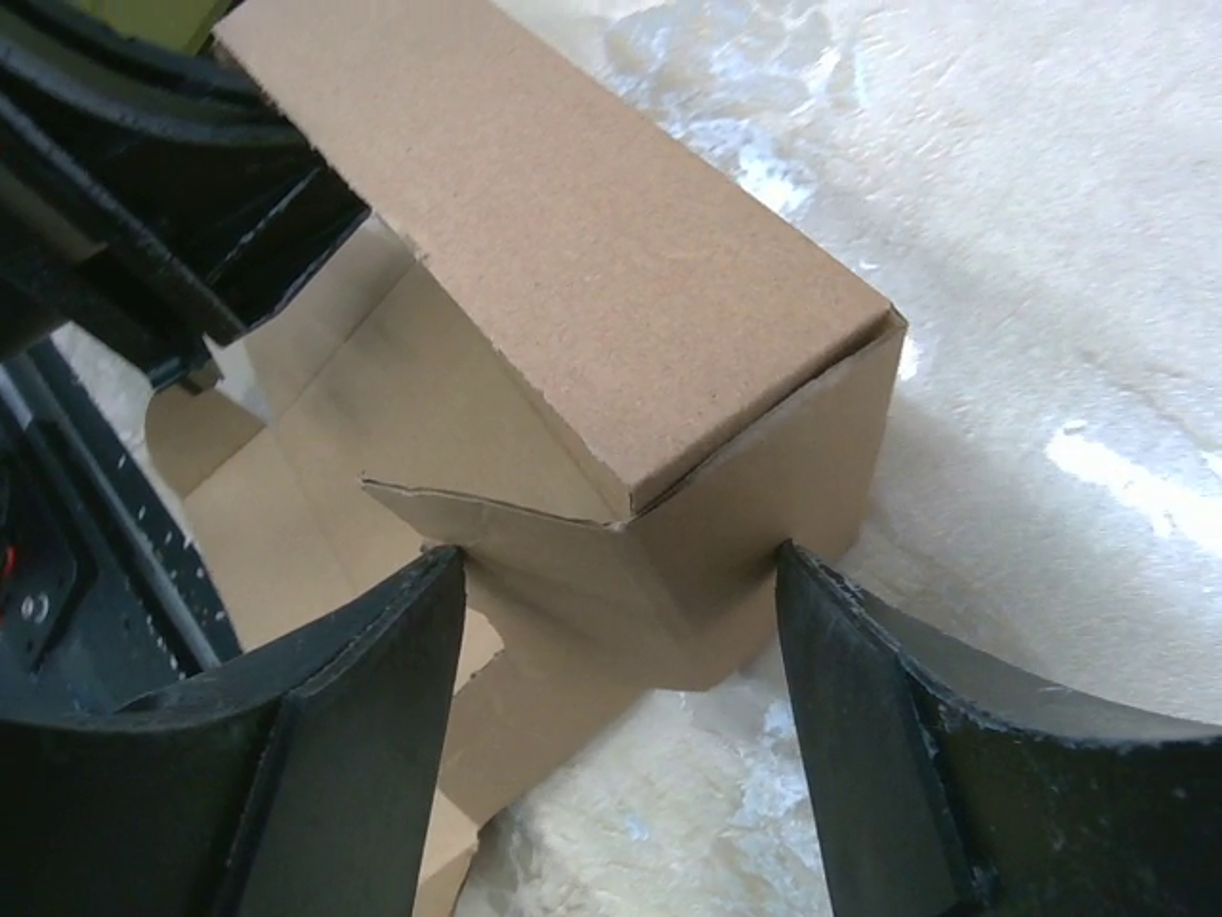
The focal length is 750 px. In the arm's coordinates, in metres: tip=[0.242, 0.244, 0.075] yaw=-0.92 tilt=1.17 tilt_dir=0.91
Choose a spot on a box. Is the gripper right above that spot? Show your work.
Box: at (642, 381)
Spot straight below the gripper: (619, 560)
Gap right in the image ≈ 0.026 m
Gap up in the image ≈ 0.022 m
Image right, in the arm's axes = (cos(yaw), sin(yaw)) = (cos(-0.92), sin(-0.92)) = (0.606, -0.796)
Image up, in the arm's axes = (-sin(yaw), cos(yaw)) = (0.796, 0.606)
Move = gap right × image right + gap up × image up = 0.026 × (0.606, -0.796) + 0.022 × (0.796, 0.606) = (0.033, -0.007) m
Goal = tip + move = (0.242, 0.244) + (0.033, -0.007) = (0.275, 0.237) m
Length of the move = √(0.033² + (-0.007)²) = 0.034 m
Lined up (within 0.02 m)? 0.034 ≥ 0.02, so no
